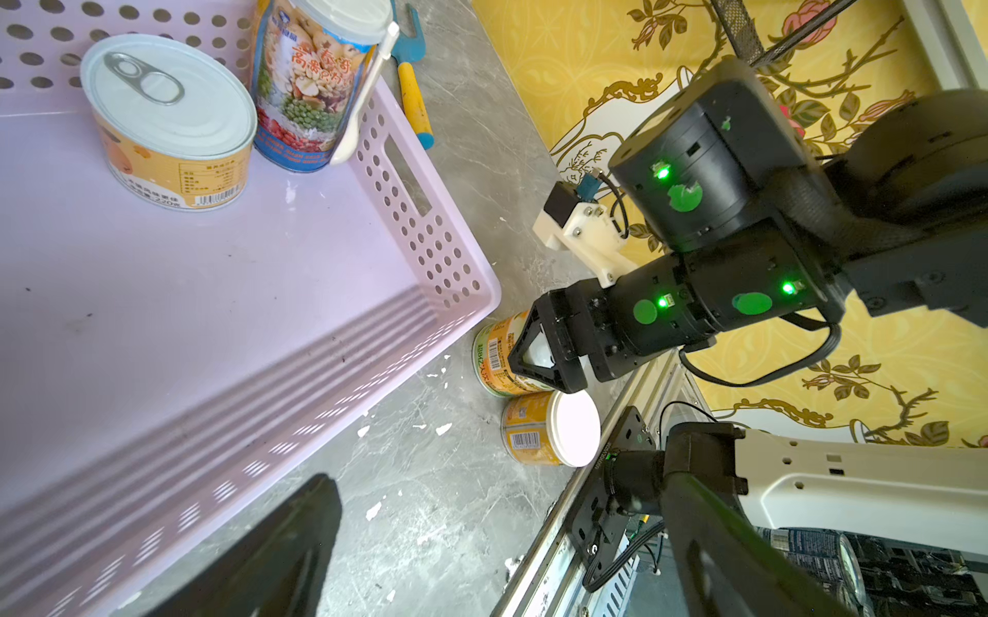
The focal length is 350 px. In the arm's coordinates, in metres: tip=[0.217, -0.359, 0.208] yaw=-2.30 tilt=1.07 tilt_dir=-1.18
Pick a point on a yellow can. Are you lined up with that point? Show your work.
Yellow can: at (173, 108)
Spot straight below the gripper: (314, 481)
Offset right in the picture ≈ -0.129 m
Offset up in the picture ≈ 0.184 m
Picture right, in the arm's axes = (cos(yaw), sin(yaw)) = (cos(-2.30), sin(-2.30)) = (-0.666, -0.746)
Picture up, in the arm's axes = (-sin(yaw), cos(yaw)) = (0.746, -0.666)
Move = offset right · picture right + offset up · picture up = -0.129 · (-0.666, -0.746) + 0.184 · (0.746, -0.666) = (0.223, -0.026) m
Target = tip + move = (0.217, -0.359) + (0.223, -0.026) = (0.440, -0.385) m
Distance to move = √(0.223² + (-0.026)²) = 0.225 m
Lined up (within 0.02 m)? 0.225 ≥ 0.02, so no
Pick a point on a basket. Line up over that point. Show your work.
Basket: at (204, 339)
Spot straight below the gripper: (314, 481)
Offset right in the picture ≈ -0.083 m
Offset up in the picture ≈ 0.078 m
Picture right, in the arm's axes = (cos(yaw), sin(yaw)) = (cos(-2.30), sin(-2.30)) = (-0.666, -0.746)
Picture up, in the arm's axes = (-sin(yaw), cos(yaw)) = (0.746, -0.666)
Move = offset right · picture right + offset up · picture up = -0.083 · (-0.666, -0.746) + 0.078 · (0.746, -0.666) = (0.113, 0.010) m
Target = tip + move = (0.217, -0.359) + (0.113, 0.010) = (0.330, -0.349) m
Distance to move = √(0.113² + 0.010²) = 0.113 m
Lined up to begin with (within 0.02 m)? 0.113 ≥ 0.02, so no
